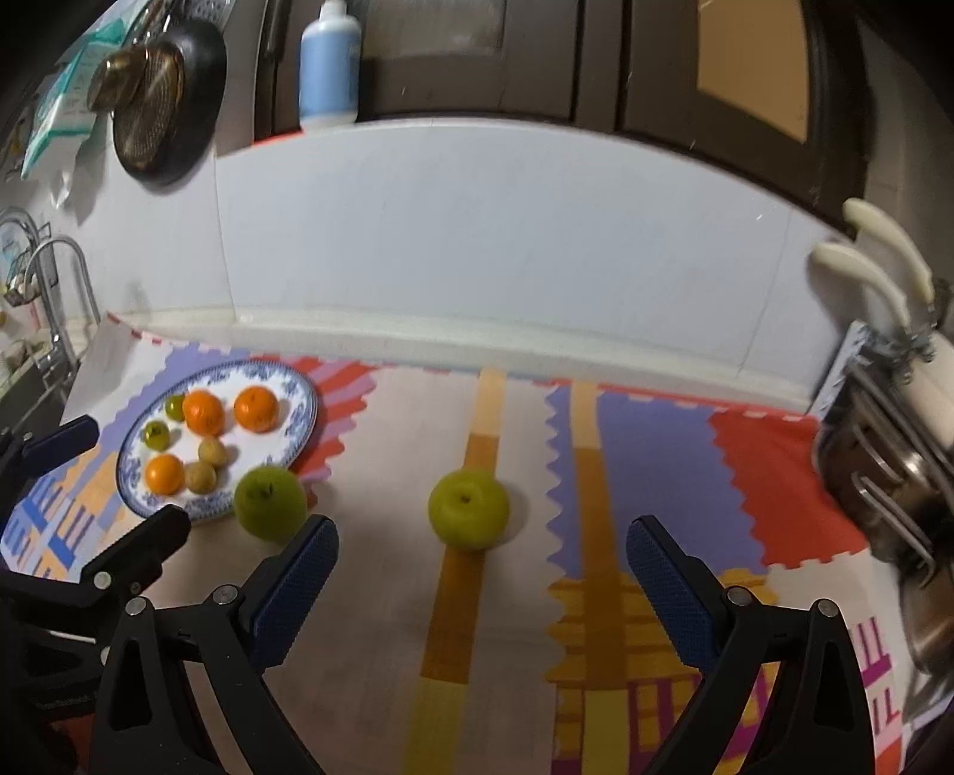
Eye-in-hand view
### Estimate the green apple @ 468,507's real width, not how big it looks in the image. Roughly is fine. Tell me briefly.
Somewhere near 0.05 m.

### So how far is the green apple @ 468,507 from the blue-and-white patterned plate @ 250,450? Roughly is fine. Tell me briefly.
That's roughly 0.20 m.

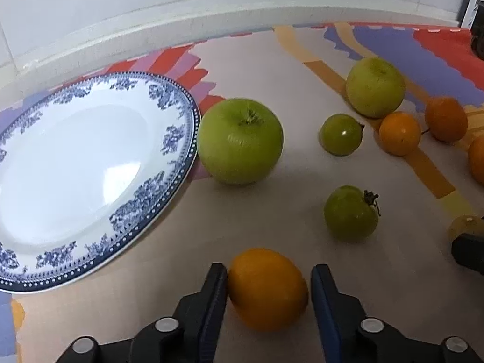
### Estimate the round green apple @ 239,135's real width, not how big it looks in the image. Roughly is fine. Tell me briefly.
Somewhere near 0.05 m.

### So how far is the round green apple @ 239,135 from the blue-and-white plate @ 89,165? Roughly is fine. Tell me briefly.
That's roughly 0.12 m.

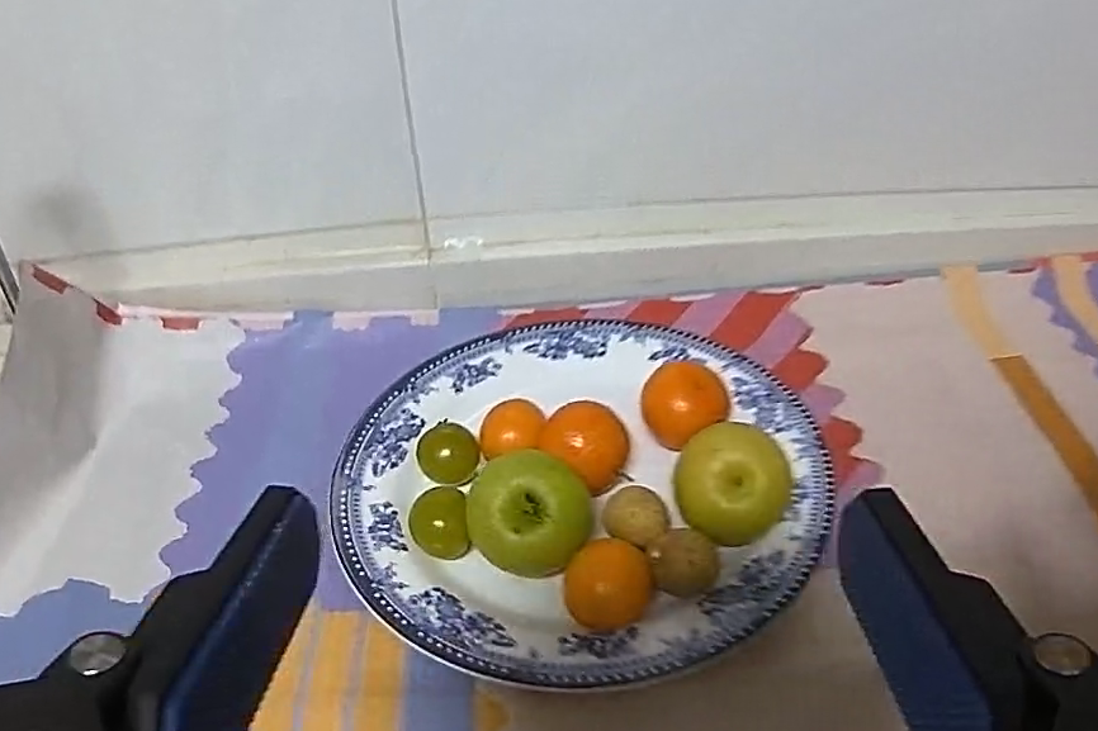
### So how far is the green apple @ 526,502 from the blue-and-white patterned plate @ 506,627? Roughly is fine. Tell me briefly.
That's roughly 0.05 m.

